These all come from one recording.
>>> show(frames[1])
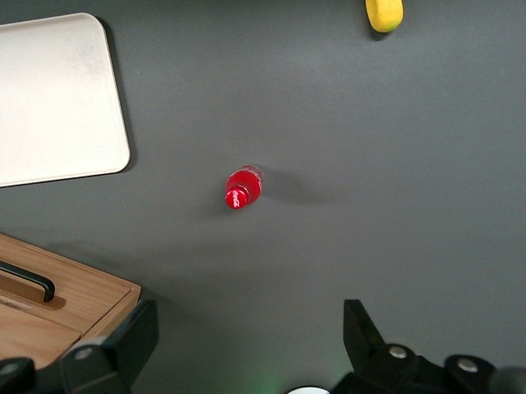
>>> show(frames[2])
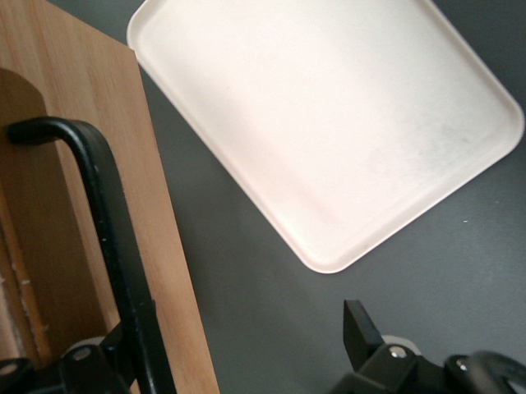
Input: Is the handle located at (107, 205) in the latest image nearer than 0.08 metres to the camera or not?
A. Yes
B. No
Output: B
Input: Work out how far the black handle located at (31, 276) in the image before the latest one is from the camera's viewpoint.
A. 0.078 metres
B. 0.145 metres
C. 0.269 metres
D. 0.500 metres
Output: D
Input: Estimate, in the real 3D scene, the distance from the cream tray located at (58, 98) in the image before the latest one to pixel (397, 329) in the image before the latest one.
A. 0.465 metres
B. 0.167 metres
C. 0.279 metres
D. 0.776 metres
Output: D
